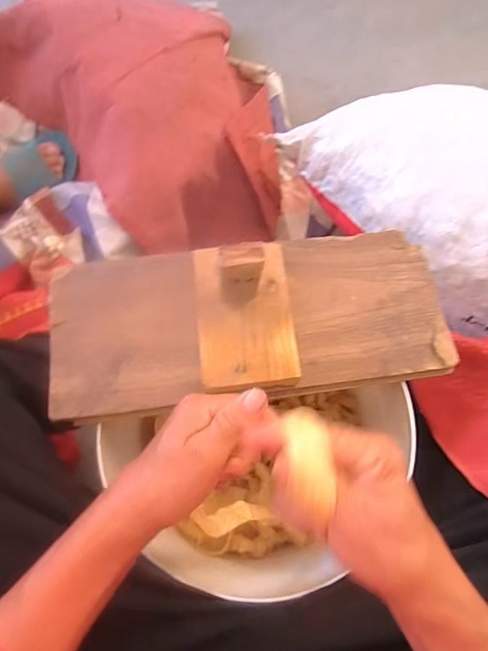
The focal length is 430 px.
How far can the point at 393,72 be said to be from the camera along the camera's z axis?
95.7cm

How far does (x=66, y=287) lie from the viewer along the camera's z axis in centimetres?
44.0

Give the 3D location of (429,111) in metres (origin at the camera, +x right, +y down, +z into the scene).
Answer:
(0.261, -0.302, 0.611)

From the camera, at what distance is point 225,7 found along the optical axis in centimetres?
101.7

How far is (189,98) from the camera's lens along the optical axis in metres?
0.67

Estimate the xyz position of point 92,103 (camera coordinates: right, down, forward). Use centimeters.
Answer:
(-23.5, -34.3, 67.0)

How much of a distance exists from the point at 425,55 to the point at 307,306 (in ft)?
2.82

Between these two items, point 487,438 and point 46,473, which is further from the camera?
point 487,438

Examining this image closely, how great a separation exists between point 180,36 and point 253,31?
1.167 ft

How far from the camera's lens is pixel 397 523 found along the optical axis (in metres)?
0.23

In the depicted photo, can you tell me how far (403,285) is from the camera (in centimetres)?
44.7

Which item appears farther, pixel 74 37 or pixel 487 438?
pixel 74 37

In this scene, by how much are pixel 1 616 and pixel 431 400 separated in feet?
1.48

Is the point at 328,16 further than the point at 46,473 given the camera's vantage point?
Yes

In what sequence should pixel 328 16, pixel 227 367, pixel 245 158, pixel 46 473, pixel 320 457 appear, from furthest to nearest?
pixel 328 16, pixel 245 158, pixel 227 367, pixel 46 473, pixel 320 457

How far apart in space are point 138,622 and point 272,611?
10.4cm

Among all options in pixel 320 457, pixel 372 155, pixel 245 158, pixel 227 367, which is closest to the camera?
pixel 320 457

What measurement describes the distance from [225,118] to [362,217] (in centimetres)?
27.5

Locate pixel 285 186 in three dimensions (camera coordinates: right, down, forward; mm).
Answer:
(81, -272, 847)

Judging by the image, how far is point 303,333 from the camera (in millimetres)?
429

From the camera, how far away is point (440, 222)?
58.2 centimetres

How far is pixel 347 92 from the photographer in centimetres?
94.8

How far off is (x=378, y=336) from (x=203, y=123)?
1.477 feet
